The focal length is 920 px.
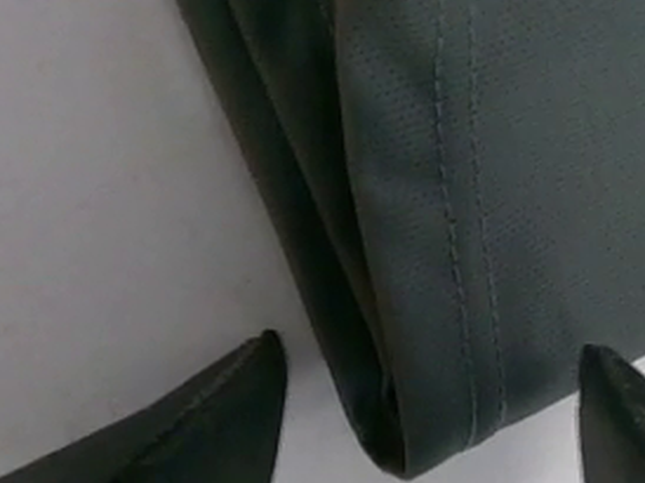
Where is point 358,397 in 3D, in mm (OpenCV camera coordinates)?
(6, 26, 153)

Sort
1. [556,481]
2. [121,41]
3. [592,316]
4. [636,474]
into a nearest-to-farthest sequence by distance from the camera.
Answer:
[636,474], [121,41], [592,316], [556,481]

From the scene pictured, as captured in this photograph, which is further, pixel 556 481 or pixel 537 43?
pixel 556 481

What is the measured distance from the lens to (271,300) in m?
0.151

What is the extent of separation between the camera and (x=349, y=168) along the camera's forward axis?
0.438ft

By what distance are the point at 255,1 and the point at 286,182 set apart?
27mm

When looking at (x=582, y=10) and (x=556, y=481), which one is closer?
(x=582, y=10)

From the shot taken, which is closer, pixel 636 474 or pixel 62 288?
pixel 636 474

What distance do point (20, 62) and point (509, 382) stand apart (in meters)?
0.088

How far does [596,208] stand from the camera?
0.153 meters

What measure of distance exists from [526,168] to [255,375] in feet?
0.176

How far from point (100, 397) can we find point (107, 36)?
2.15 inches

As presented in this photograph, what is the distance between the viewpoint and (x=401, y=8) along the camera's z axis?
0.121 meters

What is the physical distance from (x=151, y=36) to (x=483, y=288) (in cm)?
6.2

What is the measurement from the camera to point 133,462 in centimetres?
9.5

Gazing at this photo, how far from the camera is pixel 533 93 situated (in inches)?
5.57

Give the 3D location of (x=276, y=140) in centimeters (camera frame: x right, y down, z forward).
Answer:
(-0.6, -1.5, 13.7)

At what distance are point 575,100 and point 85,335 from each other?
0.275ft

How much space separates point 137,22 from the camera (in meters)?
0.129

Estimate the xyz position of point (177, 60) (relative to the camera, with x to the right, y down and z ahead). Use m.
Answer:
(-0.019, -0.025, 0.132)

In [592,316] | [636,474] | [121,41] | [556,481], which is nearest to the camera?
[636,474]

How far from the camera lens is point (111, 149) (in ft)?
0.439

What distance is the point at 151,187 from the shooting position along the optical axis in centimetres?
13.8
